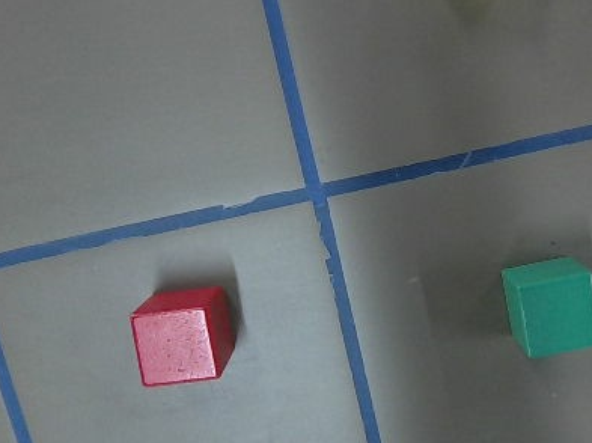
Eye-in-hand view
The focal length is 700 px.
Before I pick it up, is the red block located at (184, 332) wider than 3 cm? Yes or no?

yes

Find the distance between the red block located at (184, 332) and the camera. Reply in plain English.

43.7 cm, roughly.

Work out how far the green block located at (552, 299) is from the camera's viewpoint. Reply in plain English.

Its depth is about 44.5 cm.

